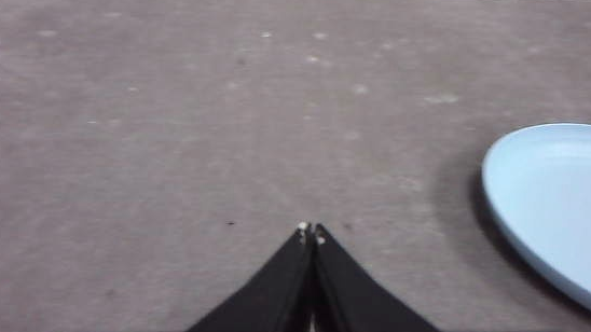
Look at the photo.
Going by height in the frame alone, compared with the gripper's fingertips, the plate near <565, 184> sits higher.
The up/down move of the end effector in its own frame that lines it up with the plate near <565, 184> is 82mm down.
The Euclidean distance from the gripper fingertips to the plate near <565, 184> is 290mm.
